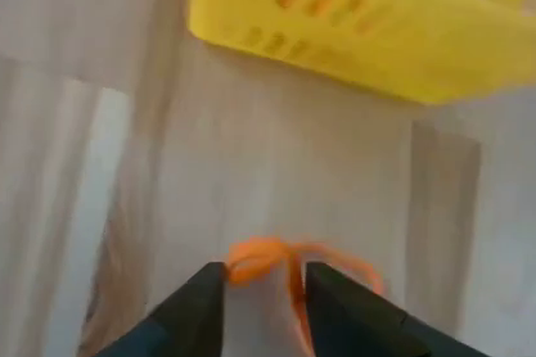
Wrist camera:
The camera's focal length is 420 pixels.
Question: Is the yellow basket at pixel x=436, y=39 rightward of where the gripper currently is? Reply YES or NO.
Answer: YES.

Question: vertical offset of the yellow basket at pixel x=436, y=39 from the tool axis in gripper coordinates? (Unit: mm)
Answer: Up: 60 mm.

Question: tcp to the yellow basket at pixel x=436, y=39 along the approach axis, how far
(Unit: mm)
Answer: 7 mm.

